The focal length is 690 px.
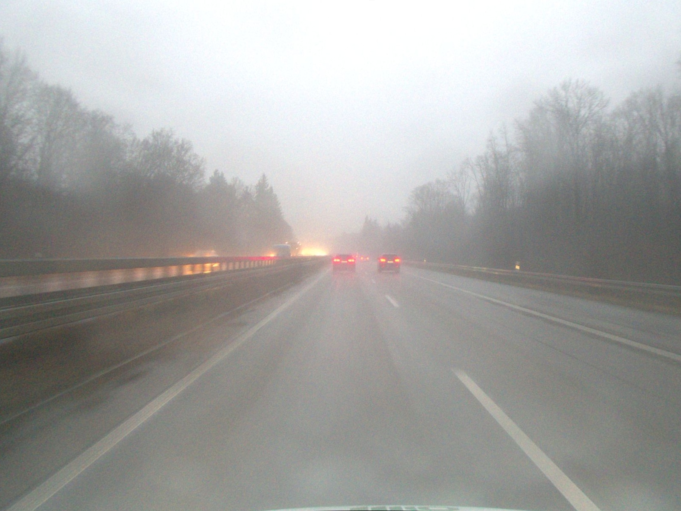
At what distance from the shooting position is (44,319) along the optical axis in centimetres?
897

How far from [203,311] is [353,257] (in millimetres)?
40001

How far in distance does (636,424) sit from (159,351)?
669 cm

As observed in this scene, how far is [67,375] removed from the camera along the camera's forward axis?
748 centimetres

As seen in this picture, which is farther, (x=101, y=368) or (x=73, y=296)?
(x=73, y=296)

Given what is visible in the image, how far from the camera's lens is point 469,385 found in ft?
26.3

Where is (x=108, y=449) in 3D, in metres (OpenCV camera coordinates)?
(-1.81, 1.45, 5.45)

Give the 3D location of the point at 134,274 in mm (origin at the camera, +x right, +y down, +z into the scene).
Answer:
(-3925, 346, 13265)

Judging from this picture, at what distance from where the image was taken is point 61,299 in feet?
35.3

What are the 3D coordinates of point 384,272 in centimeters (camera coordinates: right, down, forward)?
(383, 139, 5983)

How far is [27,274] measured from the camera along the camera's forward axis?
855 centimetres

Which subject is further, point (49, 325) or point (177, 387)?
point (49, 325)

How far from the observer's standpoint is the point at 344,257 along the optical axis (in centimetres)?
5563

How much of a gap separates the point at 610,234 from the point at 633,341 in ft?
95.6

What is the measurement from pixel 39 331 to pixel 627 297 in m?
20.6

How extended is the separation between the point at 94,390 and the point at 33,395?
0.97 meters

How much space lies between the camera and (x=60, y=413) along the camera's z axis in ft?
22.6

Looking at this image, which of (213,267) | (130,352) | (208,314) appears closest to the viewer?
(130,352)

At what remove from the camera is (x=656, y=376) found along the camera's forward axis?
28.1 ft

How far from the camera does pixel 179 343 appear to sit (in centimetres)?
1140

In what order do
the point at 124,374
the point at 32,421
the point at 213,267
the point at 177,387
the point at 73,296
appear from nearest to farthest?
1. the point at 32,421
2. the point at 177,387
3. the point at 124,374
4. the point at 73,296
5. the point at 213,267

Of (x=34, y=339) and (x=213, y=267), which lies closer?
(x=34, y=339)

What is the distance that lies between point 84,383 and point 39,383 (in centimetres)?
54
